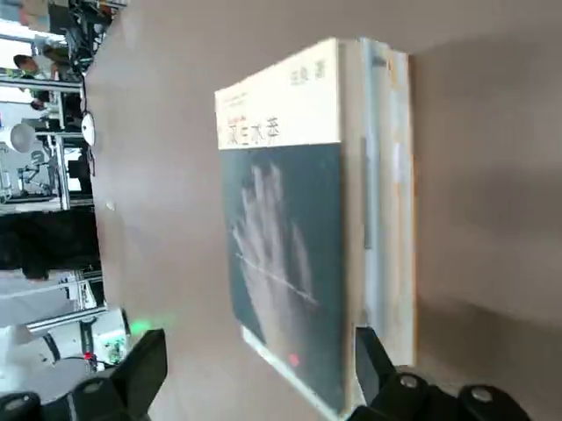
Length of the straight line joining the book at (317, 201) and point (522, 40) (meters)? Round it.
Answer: 0.12 meters.
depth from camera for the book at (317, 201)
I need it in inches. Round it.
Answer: 8 inches.
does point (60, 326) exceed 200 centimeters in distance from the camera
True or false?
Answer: False.
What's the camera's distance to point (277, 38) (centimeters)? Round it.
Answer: 31 centimeters.
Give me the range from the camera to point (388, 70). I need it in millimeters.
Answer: 191 millimeters.
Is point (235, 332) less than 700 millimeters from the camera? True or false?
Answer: True.
